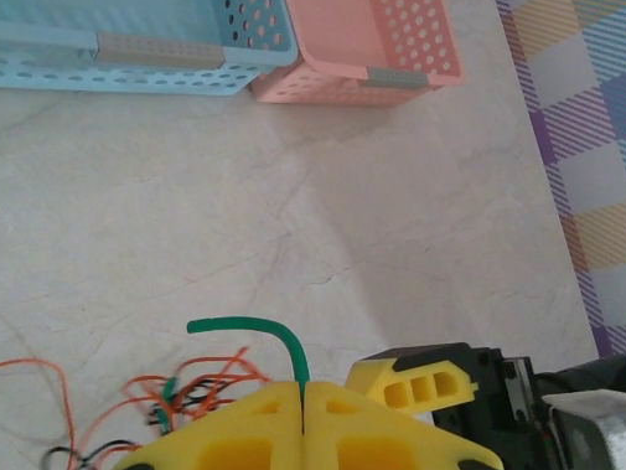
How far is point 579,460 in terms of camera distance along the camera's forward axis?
0.645ft

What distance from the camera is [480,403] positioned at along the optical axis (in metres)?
0.25

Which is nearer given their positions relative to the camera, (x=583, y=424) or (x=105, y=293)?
(x=583, y=424)

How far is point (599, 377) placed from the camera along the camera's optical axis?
0.902 feet

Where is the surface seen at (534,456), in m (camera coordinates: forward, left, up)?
(0.219, -0.099, -0.099)

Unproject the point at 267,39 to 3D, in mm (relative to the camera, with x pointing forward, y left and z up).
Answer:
(364, 35, 148)

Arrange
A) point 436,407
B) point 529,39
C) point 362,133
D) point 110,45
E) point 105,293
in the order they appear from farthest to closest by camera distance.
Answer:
point 529,39, point 362,133, point 105,293, point 110,45, point 436,407

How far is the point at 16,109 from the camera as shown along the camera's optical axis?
0.30 meters

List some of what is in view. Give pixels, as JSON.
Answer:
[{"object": "green cable", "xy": [238, 323]}]

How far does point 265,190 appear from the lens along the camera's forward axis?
40.6 centimetres

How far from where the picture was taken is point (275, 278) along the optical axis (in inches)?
15.48

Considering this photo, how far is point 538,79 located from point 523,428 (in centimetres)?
70.0

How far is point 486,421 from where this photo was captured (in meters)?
0.24

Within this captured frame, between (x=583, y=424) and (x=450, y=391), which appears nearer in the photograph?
(x=583, y=424)

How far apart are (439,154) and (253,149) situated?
25.2 centimetres

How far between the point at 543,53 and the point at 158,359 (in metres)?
0.75

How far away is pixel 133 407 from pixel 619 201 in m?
0.71

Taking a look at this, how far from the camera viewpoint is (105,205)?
1.062ft
